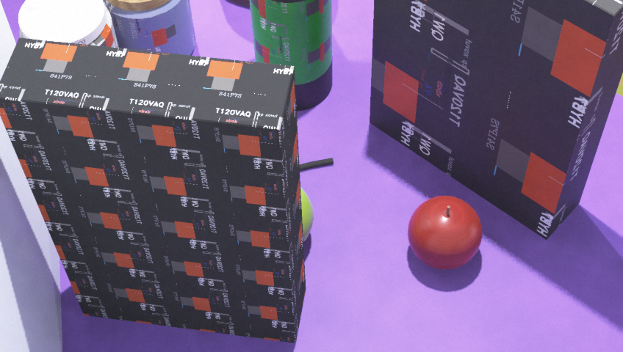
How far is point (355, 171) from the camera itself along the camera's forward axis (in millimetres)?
989

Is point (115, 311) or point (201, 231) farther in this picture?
point (115, 311)

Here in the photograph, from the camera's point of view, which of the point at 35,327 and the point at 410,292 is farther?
the point at 410,292

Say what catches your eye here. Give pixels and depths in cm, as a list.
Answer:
- box (164,182): 71.4 cm

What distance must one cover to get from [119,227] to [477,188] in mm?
353

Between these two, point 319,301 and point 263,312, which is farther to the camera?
point 319,301

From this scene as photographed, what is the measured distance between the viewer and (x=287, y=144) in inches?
27.07

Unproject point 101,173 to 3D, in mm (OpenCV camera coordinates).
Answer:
(-145, -2, 717)

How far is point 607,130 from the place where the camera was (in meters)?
1.01

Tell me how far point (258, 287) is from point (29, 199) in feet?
0.66

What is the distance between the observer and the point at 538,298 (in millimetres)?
904

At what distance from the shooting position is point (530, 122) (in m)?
0.84

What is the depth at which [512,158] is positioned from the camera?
0.89 meters

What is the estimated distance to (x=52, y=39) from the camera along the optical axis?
939 millimetres

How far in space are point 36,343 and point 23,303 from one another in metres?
0.04

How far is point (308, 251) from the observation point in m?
0.94

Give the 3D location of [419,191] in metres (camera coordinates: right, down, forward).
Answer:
(0.102, 0.015, 0.973)

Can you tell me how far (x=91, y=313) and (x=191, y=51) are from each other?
0.31 m
